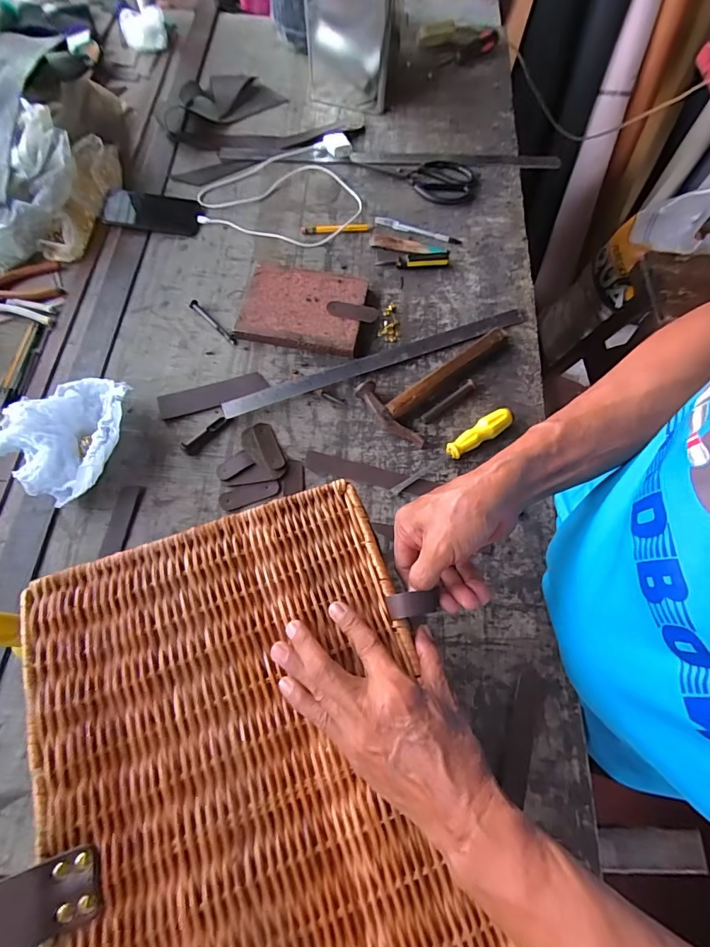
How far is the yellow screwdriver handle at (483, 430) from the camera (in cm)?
58.3
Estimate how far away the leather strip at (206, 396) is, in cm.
60.7
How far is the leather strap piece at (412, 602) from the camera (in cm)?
34.2
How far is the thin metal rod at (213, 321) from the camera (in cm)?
65.5
